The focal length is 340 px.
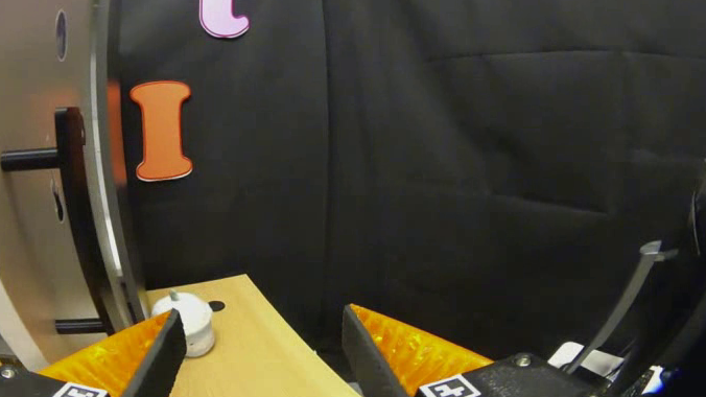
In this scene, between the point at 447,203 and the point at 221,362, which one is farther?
the point at 447,203

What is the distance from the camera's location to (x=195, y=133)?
0.725 feet

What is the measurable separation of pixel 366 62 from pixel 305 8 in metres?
0.08

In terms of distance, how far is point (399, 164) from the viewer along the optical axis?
26.4 centimetres

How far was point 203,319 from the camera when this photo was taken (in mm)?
157

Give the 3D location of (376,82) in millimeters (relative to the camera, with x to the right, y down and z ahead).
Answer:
(23, -105, 257)

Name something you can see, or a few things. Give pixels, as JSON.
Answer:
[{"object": "dark stand", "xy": [674, 258]}, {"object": "pale door", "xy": [6, 144]}]

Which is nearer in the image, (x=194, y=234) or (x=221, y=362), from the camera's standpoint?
(x=221, y=362)

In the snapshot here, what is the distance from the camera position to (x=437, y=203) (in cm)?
24.9

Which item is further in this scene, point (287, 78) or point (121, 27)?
point (287, 78)

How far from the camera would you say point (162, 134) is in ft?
0.67

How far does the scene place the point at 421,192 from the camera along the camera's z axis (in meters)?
0.26

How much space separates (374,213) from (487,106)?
13.8cm

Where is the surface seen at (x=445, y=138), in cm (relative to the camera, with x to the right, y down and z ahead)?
(6.9, -4.6, 23.3)

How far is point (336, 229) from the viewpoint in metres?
0.31

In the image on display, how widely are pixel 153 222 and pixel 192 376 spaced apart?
13.7 cm

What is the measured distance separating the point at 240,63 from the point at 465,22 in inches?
6.86

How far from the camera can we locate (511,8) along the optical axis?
17.3cm
